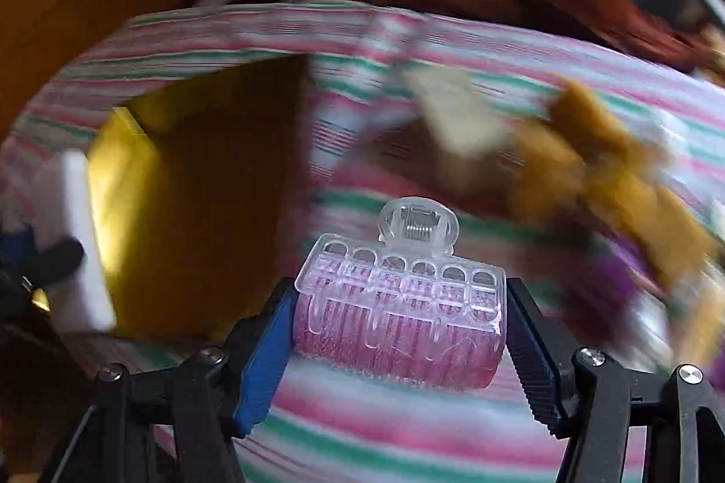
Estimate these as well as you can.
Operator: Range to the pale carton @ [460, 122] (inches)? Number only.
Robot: 10.5
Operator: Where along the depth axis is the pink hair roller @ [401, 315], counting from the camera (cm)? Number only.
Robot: 10.0
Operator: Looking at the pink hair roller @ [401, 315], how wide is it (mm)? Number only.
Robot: 65
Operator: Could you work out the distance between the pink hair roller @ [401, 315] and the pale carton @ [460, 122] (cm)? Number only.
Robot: 19.3
